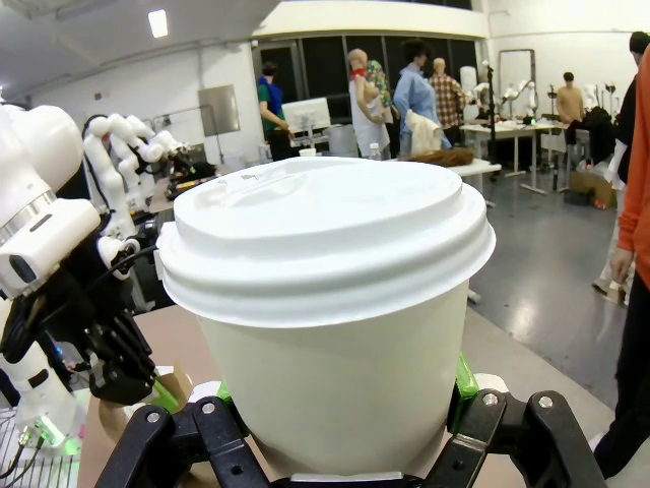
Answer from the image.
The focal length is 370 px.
Which of the two, the point at [140, 42] or the point at [556, 351], is further from the camera?
1) the point at [140, 42]
2) the point at [556, 351]

1

The point at [535, 187] and the point at [210, 69]: which of them is farther from the lens?
1) the point at [535, 187]
2) the point at [210, 69]

2

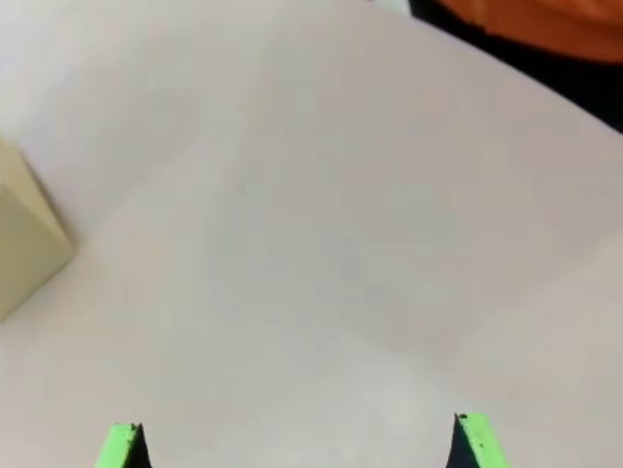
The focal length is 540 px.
Which of the two, the point at [177, 91] or the point at [224, 349], is further from the camera?
1) the point at [177, 91]
2) the point at [224, 349]

1

The point at [578, 349] and the point at [454, 118]: which of them is farther from the lens?
1) the point at [578, 349]
2) the point at [454, 118]

2

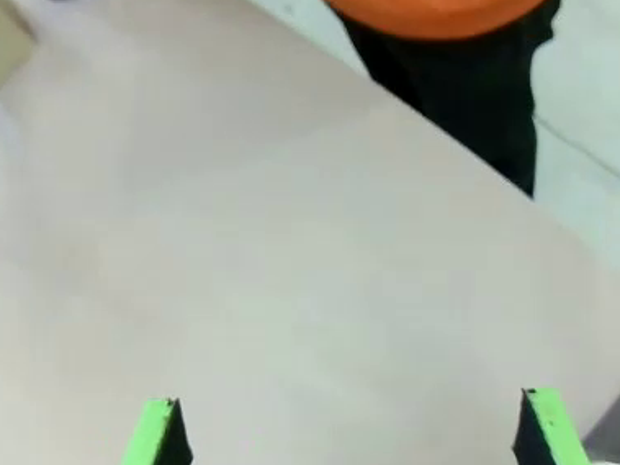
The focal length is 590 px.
Which of the two, the point at [221, 270] or the point at [573, 79], is further from the camera?
1) the point at [573, 79]
2) the point at [221, 270]

1

The point at [411, 375] and the point at [576, 30]: which of them is farther from the lens?
1) the point at [411, 375]
2) the point at [576, 30]

2

